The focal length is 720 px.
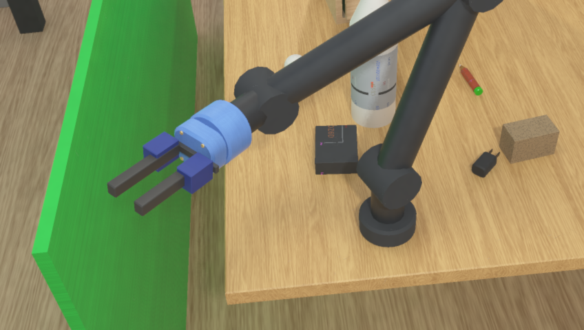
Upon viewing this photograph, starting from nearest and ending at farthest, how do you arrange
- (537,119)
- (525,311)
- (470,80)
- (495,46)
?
(537,119) → (470,80) → (495,46) → (525,311)

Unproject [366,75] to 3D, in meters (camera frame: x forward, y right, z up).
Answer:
(1.157, 0.119, 0.143)

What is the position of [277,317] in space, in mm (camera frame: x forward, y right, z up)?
(1872, -38, -396)

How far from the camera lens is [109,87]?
1.317m

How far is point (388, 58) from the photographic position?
1.137m

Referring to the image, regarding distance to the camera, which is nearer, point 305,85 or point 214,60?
point 305,85

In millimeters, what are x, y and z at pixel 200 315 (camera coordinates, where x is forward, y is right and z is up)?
(1895, -239, -394)

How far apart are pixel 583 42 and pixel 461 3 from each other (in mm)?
638

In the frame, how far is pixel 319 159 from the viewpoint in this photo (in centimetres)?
114.8

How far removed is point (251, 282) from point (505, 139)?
0.464m

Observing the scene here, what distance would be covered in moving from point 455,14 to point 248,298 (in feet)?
1.572

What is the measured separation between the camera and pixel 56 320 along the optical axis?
1917mm

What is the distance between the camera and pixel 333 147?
3.821 feet

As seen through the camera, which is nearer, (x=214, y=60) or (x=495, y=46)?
(x=495, y=46)

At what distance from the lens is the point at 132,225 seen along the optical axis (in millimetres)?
1386

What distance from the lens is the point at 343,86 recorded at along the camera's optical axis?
131.8 cm

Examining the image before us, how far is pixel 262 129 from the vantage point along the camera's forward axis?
93.6 cm

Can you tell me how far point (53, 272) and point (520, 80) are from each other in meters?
0.853

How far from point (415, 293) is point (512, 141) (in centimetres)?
86.0

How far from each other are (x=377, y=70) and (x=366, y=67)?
0.018m

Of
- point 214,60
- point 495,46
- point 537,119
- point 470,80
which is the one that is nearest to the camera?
point 537,119

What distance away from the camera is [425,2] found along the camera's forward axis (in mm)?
836

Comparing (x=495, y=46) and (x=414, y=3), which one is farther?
(x=495, y=46)
